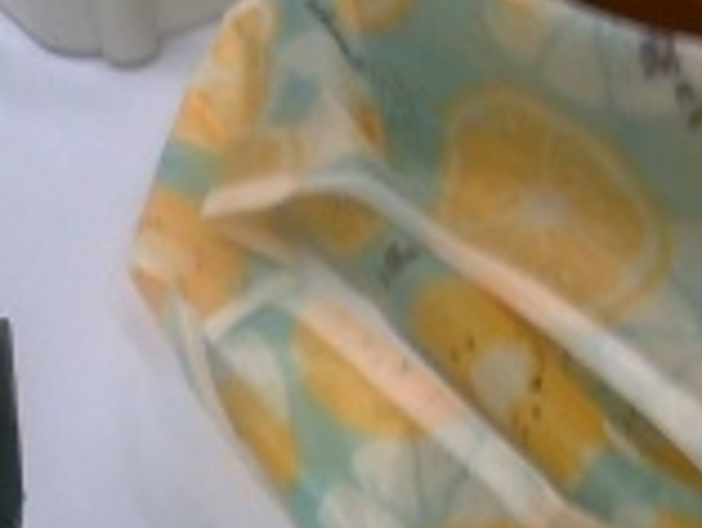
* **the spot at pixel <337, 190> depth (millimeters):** 197
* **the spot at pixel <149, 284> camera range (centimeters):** 20.7
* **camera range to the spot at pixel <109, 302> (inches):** 8.5
